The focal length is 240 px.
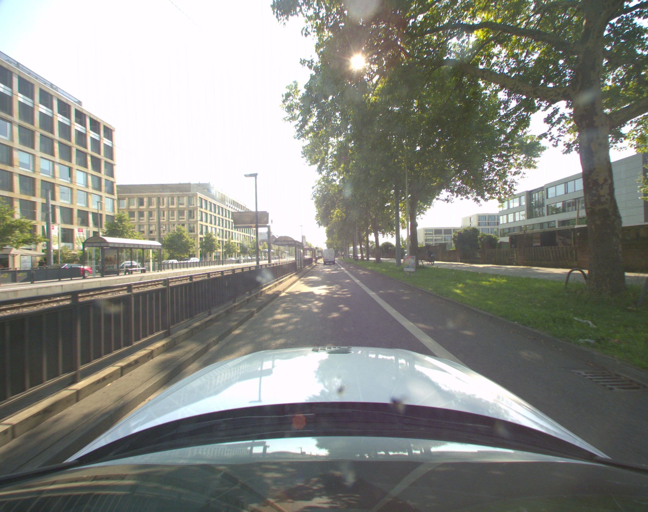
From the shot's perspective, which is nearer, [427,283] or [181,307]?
[181,307]

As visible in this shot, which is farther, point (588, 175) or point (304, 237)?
point (304, 237)

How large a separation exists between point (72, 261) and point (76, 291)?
3112 centimetres

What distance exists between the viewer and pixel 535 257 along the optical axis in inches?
713

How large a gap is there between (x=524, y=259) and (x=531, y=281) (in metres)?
11.4

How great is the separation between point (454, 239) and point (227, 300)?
2964 cm

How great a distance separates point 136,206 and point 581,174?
8479 cm

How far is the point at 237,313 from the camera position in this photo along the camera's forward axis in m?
6.26

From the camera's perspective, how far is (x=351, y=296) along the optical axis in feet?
29.3

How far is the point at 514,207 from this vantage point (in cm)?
6476

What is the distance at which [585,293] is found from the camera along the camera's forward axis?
20.3 feet

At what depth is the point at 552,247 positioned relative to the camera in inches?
656

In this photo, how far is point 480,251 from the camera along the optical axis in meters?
24.7

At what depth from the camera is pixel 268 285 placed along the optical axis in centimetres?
1045

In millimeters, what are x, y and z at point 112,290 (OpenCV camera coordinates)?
(-10947, 1806, 12278)

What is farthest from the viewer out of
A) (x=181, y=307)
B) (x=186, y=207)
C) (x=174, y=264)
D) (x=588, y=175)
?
(x=186, y=207)

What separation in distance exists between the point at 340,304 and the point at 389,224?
120 feet

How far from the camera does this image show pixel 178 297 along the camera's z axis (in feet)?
14.2

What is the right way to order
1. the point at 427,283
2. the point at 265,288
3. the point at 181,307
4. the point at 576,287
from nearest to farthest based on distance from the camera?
the point at 181,307 → the point at 576,287 → the point at 265,288 → the point at 427,283

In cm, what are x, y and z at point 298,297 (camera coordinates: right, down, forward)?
(-112, 158, 915)

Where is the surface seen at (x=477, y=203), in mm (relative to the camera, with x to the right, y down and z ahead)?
(12052, -4034, 19571)

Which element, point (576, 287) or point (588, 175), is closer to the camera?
point (588, 175)

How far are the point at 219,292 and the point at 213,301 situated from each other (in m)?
0.41
